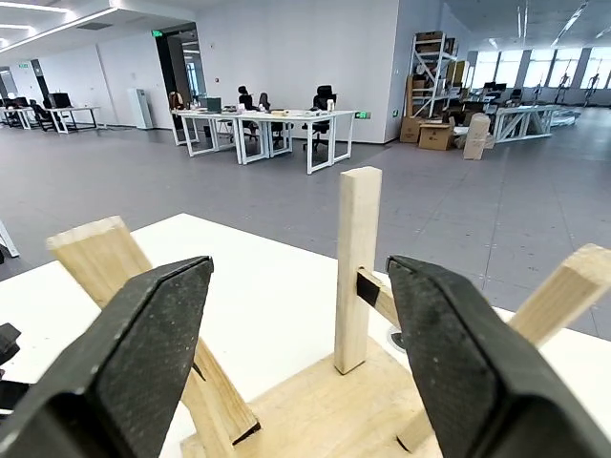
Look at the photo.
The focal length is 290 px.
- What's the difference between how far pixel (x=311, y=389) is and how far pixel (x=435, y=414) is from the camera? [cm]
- ~23 centimetres.
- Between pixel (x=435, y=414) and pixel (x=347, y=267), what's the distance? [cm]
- ~18 centimetres.
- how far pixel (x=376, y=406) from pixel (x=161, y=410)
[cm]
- ~27 centimetres.
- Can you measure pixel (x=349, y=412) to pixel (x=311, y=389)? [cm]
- ~4 centimetres.
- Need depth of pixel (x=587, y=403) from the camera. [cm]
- ~28 centimetres.
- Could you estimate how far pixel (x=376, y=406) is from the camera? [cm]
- ~28 centimetres.
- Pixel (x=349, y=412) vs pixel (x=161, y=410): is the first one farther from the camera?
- Yes.
